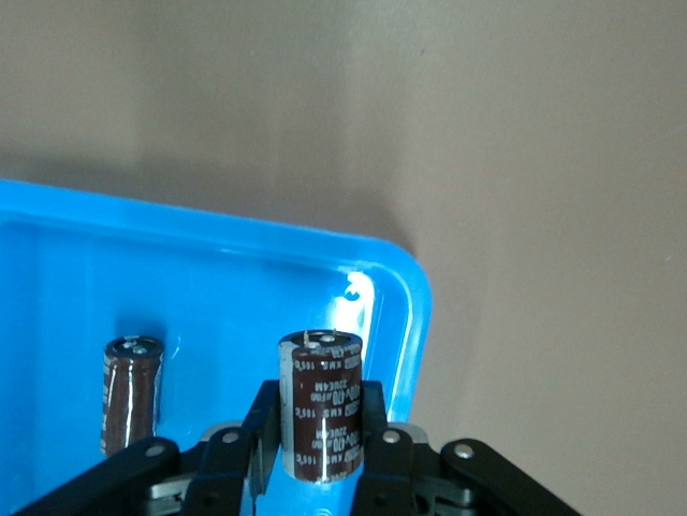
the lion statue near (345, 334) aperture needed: No lion statue in this image
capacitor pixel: (322, 406)
